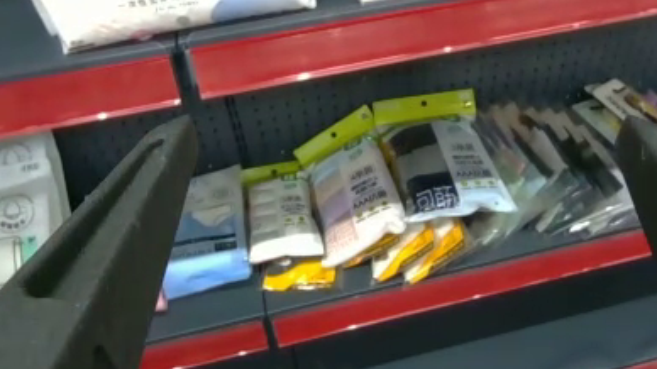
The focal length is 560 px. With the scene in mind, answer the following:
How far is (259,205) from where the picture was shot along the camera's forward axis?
83.6 cm

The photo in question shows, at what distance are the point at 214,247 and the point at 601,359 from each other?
76.9 centimetres

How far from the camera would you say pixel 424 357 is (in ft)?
3.621

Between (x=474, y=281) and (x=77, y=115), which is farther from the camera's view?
(x=474, y=281)

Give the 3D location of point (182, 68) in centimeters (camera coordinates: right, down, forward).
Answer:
(-12.0, -9.5, 45.8)

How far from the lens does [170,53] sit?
44.3 centimetres

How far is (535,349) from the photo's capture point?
1085 mm

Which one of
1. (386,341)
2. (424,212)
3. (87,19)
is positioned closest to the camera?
(87,19)

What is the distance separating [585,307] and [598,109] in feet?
1.408

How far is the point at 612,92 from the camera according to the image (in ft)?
3.077

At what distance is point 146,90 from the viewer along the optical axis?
17.66 inches

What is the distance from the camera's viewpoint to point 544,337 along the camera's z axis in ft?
3.604

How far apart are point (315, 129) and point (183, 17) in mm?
479

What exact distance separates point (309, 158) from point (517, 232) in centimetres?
33.4

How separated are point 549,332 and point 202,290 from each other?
0.705 meters

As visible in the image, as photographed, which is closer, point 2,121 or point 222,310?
point 2,121

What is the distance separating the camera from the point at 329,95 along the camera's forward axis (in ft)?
2.844

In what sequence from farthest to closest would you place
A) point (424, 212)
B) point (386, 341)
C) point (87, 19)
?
point (386, 341), point (424, 212), point (87, 19)

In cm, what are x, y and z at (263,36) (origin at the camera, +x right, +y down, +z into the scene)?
(-5.3, -11.7, 44.1)

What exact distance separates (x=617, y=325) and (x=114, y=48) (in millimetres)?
1060

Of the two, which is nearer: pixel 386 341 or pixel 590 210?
pixel 590 210

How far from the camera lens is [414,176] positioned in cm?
76.9

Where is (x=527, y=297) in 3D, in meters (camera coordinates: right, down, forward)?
(0.396, 0.227, 1.116)
